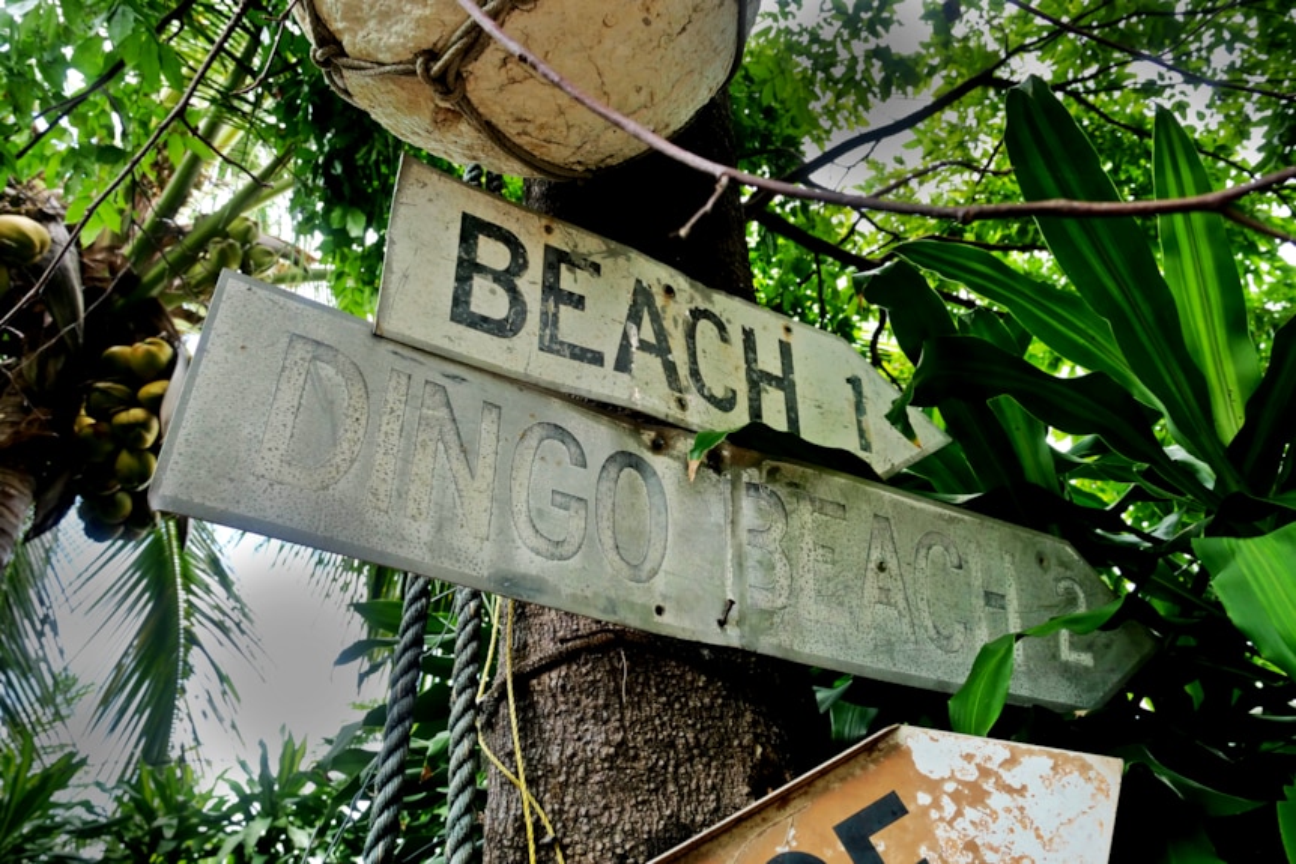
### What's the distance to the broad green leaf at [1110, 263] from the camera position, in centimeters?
Approx. 136.9 cm.

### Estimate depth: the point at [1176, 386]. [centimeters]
Approx. 138.2 cm.

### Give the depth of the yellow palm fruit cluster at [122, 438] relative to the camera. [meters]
Approx. 2.962 m.

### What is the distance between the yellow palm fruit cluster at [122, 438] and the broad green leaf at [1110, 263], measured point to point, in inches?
Approx. 88.4 in.

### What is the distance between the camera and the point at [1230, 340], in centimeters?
Approx. 138.6 cm.

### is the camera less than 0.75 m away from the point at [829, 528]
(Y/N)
N.

